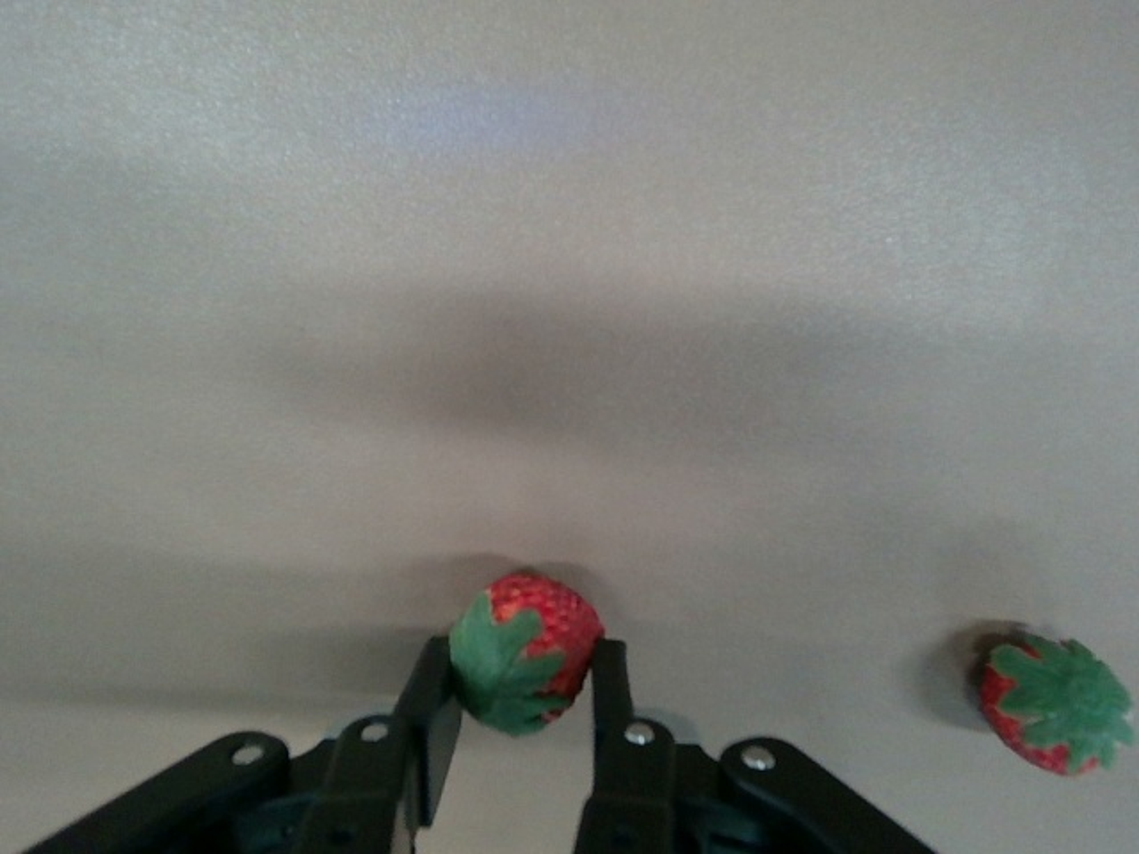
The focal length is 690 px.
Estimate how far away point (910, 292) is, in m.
0.153
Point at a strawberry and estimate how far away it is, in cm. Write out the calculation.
Location: (524, 641)
Endpoints: (484, 722), (555, 581)
Apparent span = sqrt((555 - 484)^2 + (722 - 581)^2) = 158 px
Physical span ≈ 3.2 cm
Depth = focal length * physical span / apparent span = 690 * 3.2 / 158 = 14.0 cm
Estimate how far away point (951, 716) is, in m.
0.186
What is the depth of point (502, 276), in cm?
14.3
